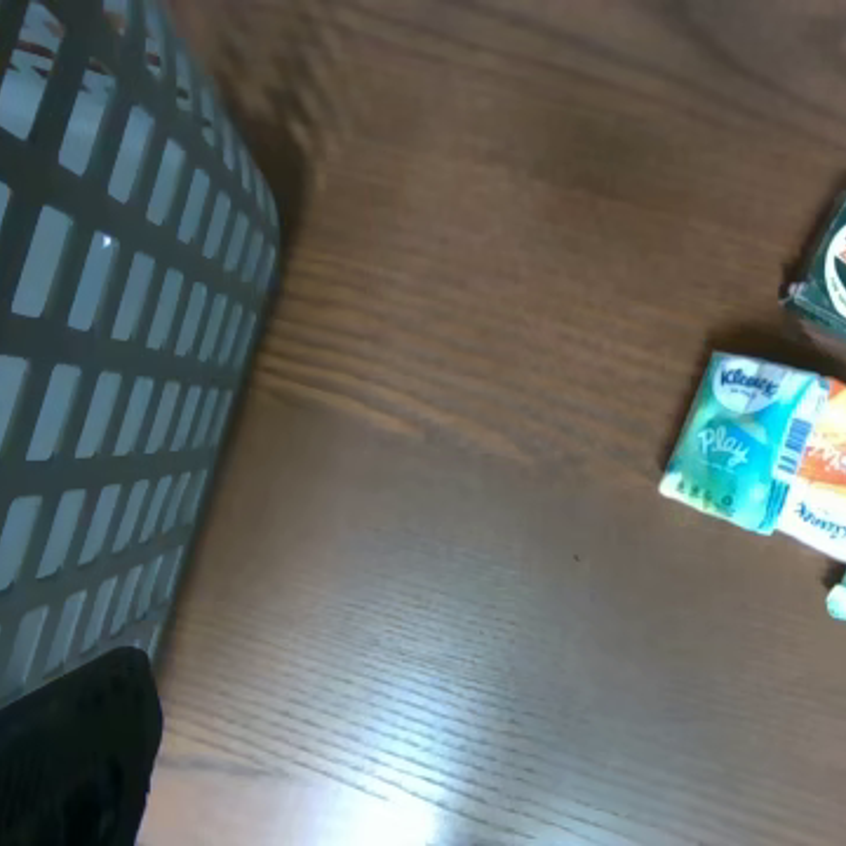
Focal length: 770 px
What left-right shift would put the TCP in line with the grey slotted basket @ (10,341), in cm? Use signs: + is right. -12.1
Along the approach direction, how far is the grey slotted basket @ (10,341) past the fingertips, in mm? 100
